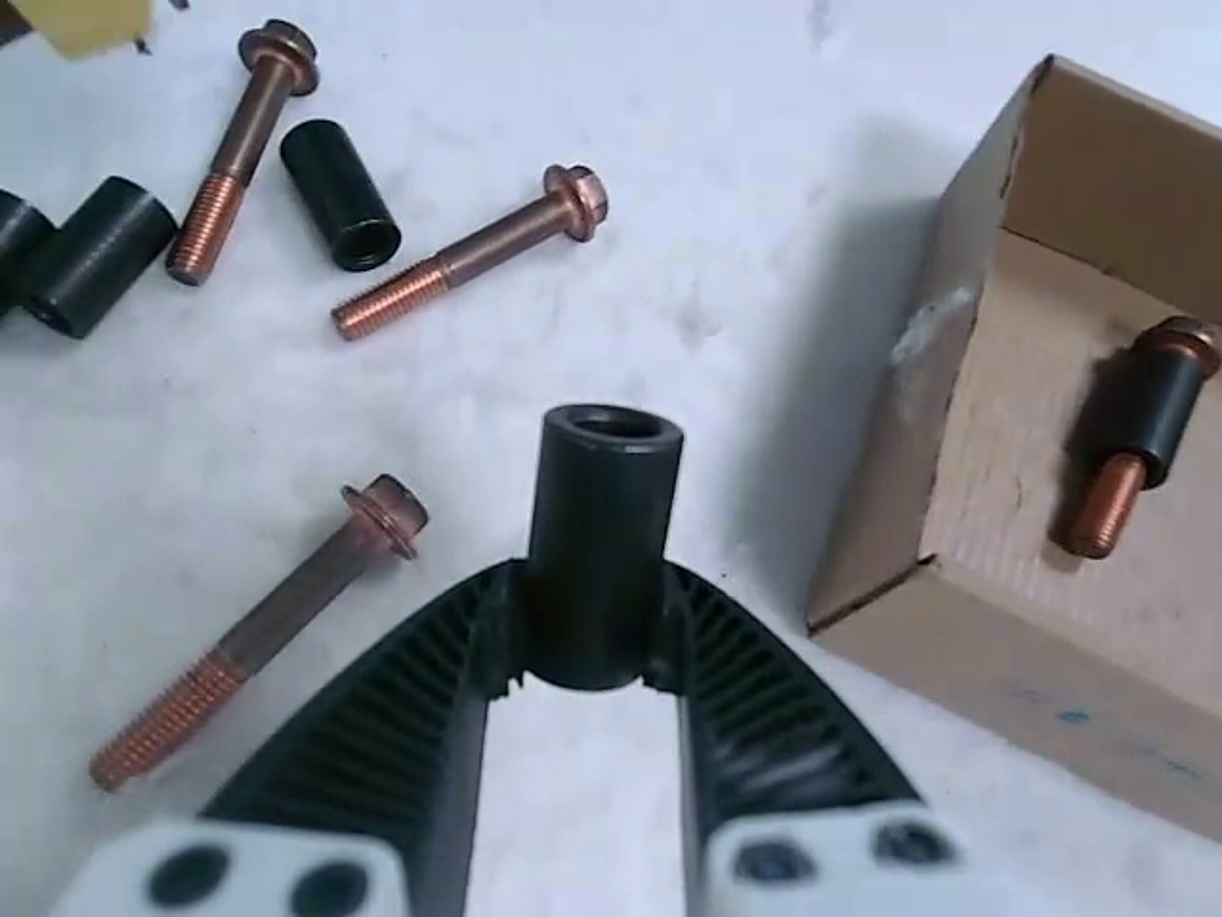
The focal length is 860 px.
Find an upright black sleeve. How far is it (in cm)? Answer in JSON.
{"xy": [606, 497], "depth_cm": 10.5}
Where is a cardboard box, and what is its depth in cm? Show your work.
Location: (993, 554)
Opposite edges: (1014, 94), (1014, 744)
Size in the image = 744 - 94 = 650 px
Actual size ≈ 15.5 cm
Distance from the camera = focal length · actual size / size in the image = 860 · 15.5 / 650 = 20.5 cm
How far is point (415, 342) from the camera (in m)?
0.205
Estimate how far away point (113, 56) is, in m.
0.227
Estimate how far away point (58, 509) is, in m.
0.175
